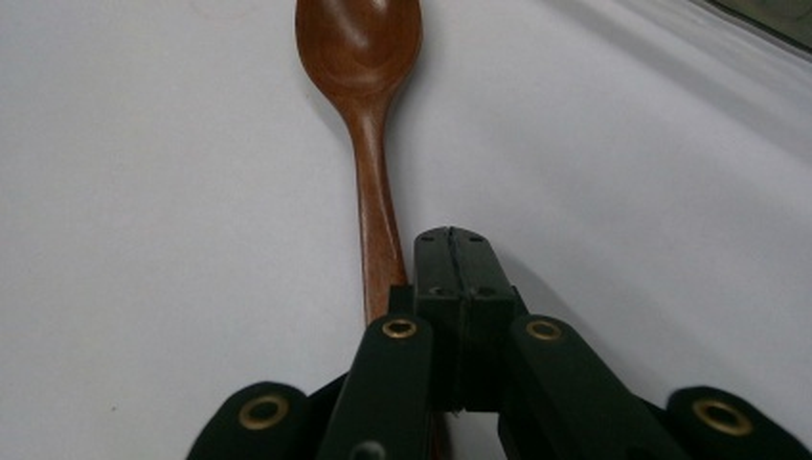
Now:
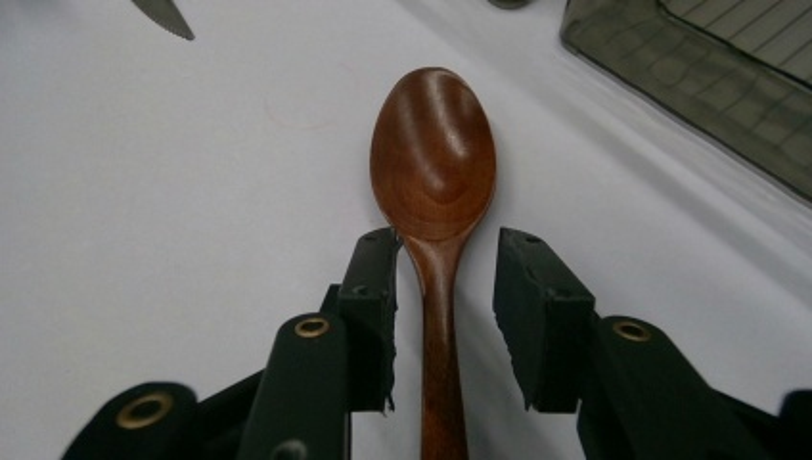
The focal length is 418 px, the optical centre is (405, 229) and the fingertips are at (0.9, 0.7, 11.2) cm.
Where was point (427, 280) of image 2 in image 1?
[359, 130]
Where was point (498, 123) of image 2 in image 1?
out of view
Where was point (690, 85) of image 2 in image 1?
out of view
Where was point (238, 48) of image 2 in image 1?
out of view
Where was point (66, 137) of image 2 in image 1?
out of view
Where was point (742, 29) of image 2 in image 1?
out of view
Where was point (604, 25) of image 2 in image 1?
out of view
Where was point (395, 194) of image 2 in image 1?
[324, 64]
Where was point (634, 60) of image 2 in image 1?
out of view
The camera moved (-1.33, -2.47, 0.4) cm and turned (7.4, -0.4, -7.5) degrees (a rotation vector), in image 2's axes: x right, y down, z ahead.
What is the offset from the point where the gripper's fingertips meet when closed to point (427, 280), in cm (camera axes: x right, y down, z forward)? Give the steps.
Match in image 1: (359, 130)
Lens distortion: small
With the camera's turn undone = (359, 130) rotated by (-7.4, 0.4, 7.5) degrees = (372, 181)
Shift in y = 181 − 280 = -99 px
Pixels from centre = 181 − 229 = -48 px
Depth = (focal length × move down − pixels from centre × move ahead) / shift = (418 × (-2.47) − (-48) × 0.4) / (-99) = (-1032.46 − (-19.2)) / (-99) = -1013.26 / (-99) = 10.2 cm
Right of the camera = (x − centre x) × depth / focal length = (427 − 405) × 10.2 / 418 = 0.5 cm
Down from the camera = (y − centre y) × depth / focal length = (280 − 229) × 10.2 / 418 = 1.2 cm
From the fingertips = (right, down, depth) − fingertips = (0.5, 1.2, 10.2) − (0.9, 0.7, 11.2) = (-0.4, 0.5, -1.0) cm
Between the fingers? yes
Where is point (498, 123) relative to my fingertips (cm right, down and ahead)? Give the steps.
Match in image 1: out of view, so can't triangulate
Depth ≈ 15.4 cm
Right of the camera = (x − centre x) × depth / focal length = (498 − 405) × 15.4 / 418 = 3.4 cm
Down from the camera = (y − centre y) × depth / focal length = (123 − 229) × 15.4 / 418 = -3.9 cm
From the fingertips = (right, down, depth) − fingertips = (3.4, -3.9, 15.4) − (0.9, 0.7, 11.2) = (2.5, -4.6, 4.2) cm
Between the fingers? no
